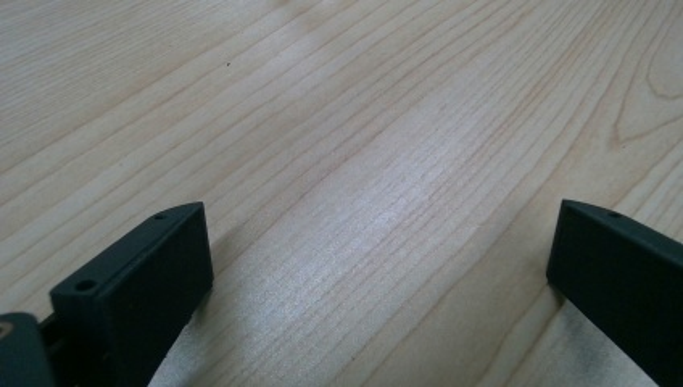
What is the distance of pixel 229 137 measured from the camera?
11.7cm

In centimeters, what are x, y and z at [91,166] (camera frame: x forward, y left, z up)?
(11.2, 8.1, 0.8)

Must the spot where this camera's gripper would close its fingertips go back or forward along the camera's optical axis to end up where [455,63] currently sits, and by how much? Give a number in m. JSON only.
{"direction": "forward", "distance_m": 0.020}

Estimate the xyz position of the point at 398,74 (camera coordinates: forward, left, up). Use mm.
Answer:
(130, -22, 44)

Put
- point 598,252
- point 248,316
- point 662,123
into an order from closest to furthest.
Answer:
point 598,252, point 248,316, point 662,123

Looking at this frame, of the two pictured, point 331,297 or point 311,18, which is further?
point 311,18

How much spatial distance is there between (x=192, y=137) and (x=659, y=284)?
0.125 meters

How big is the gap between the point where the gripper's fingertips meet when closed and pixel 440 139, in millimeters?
34

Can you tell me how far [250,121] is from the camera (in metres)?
0.120

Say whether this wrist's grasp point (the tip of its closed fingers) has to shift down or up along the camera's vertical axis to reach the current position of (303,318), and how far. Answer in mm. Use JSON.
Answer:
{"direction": "down", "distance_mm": 27}

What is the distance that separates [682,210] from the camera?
0.347 feet

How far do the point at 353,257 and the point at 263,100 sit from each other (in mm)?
65

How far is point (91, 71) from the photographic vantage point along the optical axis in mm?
130

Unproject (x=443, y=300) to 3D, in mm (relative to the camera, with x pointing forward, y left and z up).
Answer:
(95, -28, -29)

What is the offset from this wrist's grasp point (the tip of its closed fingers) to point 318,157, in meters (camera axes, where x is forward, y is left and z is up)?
(0.002, 0.018, 0.018)

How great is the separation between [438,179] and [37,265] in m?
0.120

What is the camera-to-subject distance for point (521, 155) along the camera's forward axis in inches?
4.51

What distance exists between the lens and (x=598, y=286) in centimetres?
7.3

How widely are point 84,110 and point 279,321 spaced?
10.2 cm

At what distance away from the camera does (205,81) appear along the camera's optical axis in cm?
12.8

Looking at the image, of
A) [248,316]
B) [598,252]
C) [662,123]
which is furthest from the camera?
[662,123]

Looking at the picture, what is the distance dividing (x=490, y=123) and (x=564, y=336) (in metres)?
0.069

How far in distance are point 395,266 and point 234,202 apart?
0.052m

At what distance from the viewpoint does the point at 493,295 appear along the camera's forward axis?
3.74 inches

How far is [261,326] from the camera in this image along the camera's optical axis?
9.2cm

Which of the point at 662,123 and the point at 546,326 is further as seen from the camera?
the point at 662,123
